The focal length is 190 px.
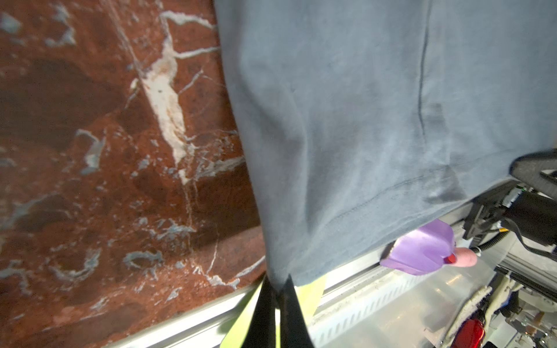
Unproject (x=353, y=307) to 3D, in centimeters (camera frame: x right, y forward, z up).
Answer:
(8.4, 21.6, -13.9)

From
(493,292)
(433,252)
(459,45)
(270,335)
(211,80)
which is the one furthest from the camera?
(493,292)

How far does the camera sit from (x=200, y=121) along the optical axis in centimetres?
8.7

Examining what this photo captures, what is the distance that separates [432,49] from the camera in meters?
0.100

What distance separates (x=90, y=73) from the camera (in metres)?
0.067

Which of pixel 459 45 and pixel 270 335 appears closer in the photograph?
pixel 270 335

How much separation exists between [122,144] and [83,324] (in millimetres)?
90

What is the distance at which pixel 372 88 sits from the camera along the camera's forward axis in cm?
9.3

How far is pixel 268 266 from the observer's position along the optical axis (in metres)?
0.098

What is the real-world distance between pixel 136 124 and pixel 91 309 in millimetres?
90

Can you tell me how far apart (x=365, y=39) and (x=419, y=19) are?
3.2 centimetres

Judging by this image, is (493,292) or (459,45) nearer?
(459,45)

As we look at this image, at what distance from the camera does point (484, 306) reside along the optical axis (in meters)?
0.573

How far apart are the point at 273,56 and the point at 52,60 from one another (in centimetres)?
7.5

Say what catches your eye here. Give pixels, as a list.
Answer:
- hem [361, 208]

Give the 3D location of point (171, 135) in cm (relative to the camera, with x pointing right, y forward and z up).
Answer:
(-4.6, 8.4, 1.5)

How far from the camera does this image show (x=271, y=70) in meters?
0.086

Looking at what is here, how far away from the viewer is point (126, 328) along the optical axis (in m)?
0.108
